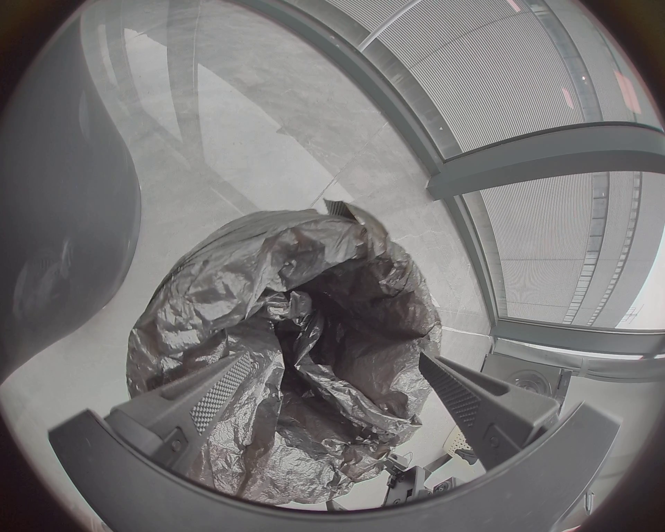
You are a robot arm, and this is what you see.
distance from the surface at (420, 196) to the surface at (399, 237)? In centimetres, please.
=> approximately 20.8 cm
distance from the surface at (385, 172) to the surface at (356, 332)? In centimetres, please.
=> approximately 45.5 cm
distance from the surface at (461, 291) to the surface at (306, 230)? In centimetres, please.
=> approximately 93.8 cm
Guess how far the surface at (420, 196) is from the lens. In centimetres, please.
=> approximately 56.0 cm
